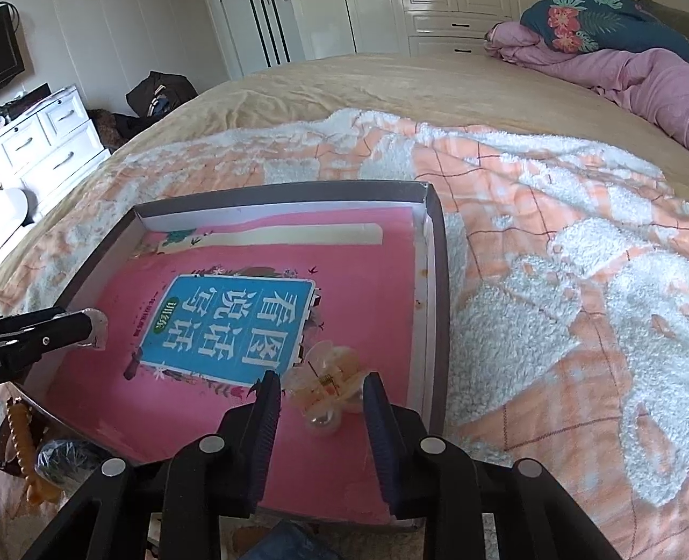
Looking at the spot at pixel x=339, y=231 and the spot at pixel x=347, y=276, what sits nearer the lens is the spot at pixel x=347, y=276.
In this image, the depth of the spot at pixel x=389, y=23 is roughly 186 cm.
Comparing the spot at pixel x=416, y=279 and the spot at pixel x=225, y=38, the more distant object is the spot at pixel x=225, y=38.
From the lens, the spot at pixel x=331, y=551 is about 10 cm away.
